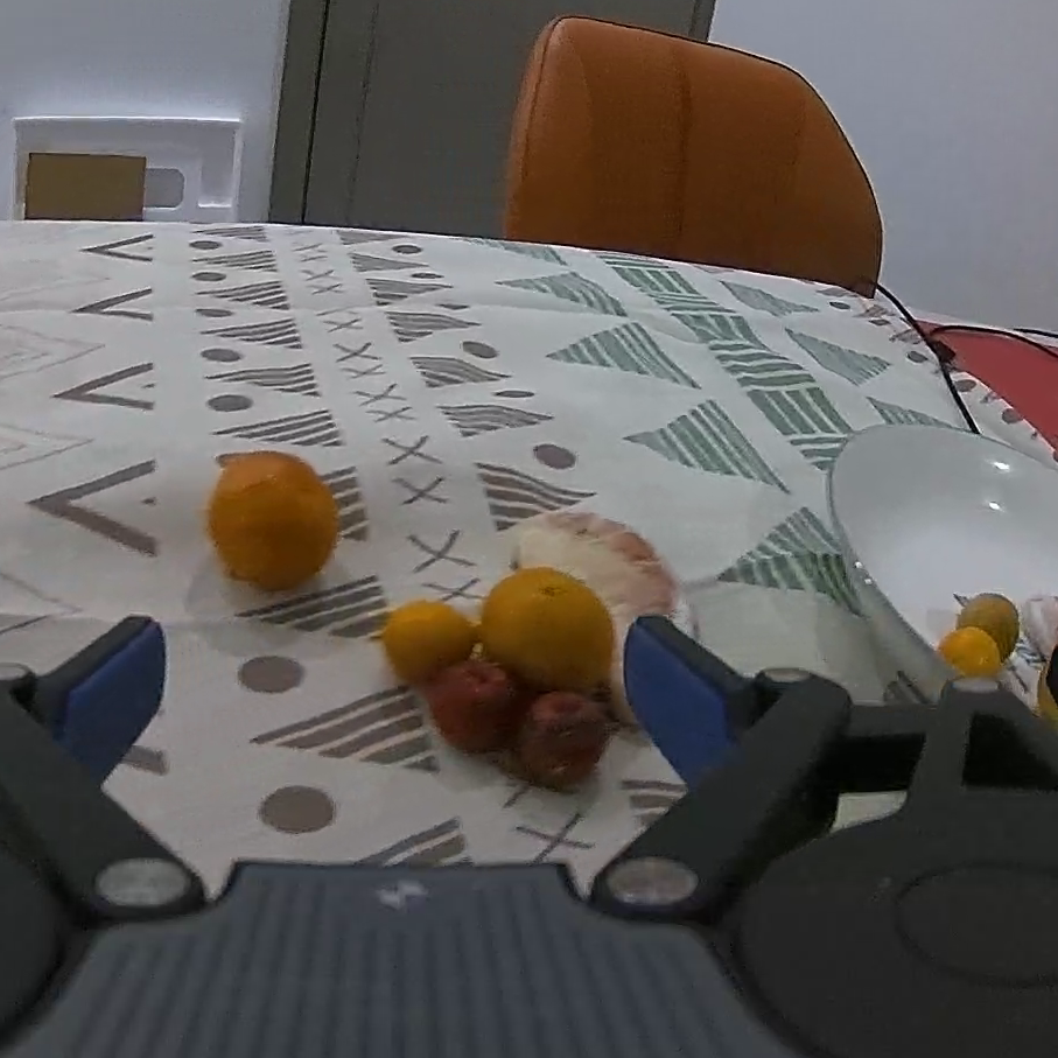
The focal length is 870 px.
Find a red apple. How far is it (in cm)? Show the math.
Location: (475, 705)
Endpoints: (437, 726), (517, 686)
Size in the image = √((517 - 437)² + (726 - 686)²) = 89 px
Real size ≈ 2.4 cm
Distance from the camera = focal length · real size / size in the image = 870 · 2.4 / 89 = 23.5 cm
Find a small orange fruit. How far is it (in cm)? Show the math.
Location: (274, 510)
Endpoints: (249, 582), (296, 458)
Size in the image = √((296 - 249)² + (582 - 458)²) = 133 px
Real size ≈ 4.0 cm
Distance from the camera = focal length · real size / size in the image = 870 · 4.0 / 133 = 26.2 cm
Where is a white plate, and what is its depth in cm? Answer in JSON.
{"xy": [941, 516], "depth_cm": 33.0}
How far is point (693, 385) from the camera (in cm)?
42.4
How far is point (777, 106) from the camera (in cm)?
85.4
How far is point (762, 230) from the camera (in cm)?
88.1
